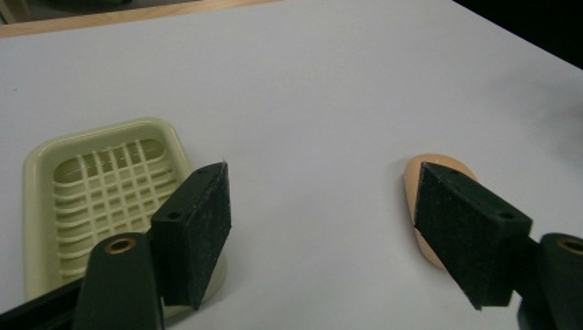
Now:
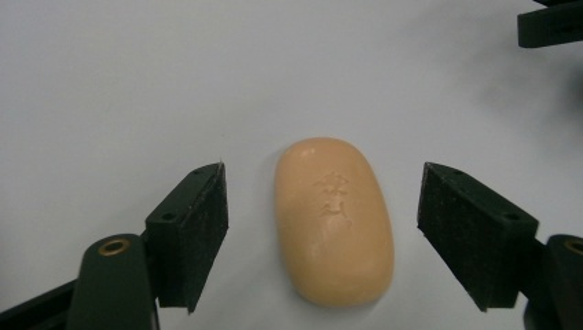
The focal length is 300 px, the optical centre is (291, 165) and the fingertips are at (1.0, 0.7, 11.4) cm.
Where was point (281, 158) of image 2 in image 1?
[407, 165]
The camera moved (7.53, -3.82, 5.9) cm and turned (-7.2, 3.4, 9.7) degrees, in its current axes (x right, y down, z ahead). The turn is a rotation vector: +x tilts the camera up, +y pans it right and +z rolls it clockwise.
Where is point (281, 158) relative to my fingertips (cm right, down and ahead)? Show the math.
In image 1: (407, 165)
Lens distortion: small
Without the rotation = (407, 165) rotated by (7.2, -3.4, -9.7) degrees = (383, 110)
Parallax in x = 383 - 281 = 102 px
Pixels from centre = 383 - 291 = 92 px
Depth = (focal length * move right - pixels from centre * move ahead) / parallax = (300 * 7.53 - 92 * 5.9) / 102 = (2259 - 542.8) / 102 = 1716.2 / 102 = 16.8 cm
Right of the camera = (x - centre x) * depth / focal length = (281 - 291) * 16.8 / 300 = -0.6 cm
Down from the camera = (y - centre y) * depth / focal length = (158 - 165) * 16.8 / 300 = -0.4 cm
Offset = (right, down, depth) - fingertips = (-0.6, -0.4, 16.8) - (1.0, 0.7, 11.4) = (-1.6, -1.1, 5.4) cm
Would the fingertips close on that exact spot? no
